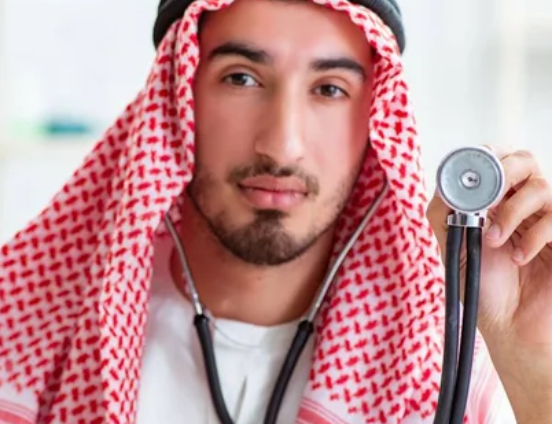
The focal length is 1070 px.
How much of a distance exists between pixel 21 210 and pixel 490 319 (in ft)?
7.64

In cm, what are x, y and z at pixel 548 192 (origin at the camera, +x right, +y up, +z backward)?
(35, 2, -136)

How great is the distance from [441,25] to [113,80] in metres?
1.09

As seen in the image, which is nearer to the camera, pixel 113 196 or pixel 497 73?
pixel 113 196

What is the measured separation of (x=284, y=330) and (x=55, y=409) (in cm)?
38

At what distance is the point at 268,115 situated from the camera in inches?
63.9

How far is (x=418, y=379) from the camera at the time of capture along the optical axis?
1.53m

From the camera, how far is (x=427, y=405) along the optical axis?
154 cm

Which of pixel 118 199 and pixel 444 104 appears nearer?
pixel 118 199

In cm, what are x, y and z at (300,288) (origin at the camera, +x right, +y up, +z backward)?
(4, -13, -174)

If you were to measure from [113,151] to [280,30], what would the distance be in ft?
1.11

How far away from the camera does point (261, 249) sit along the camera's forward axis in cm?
165

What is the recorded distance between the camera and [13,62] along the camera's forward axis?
136 inches

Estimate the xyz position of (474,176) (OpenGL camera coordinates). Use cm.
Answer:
(23, 4, -124)

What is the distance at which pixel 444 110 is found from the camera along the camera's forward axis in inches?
138

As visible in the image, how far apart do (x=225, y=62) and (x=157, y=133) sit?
0.51ft

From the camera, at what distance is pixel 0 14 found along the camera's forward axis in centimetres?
325

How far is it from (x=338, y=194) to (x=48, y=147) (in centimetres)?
168

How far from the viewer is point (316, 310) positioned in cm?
167

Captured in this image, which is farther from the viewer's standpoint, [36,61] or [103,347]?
[36,61]

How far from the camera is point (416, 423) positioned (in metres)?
1.55
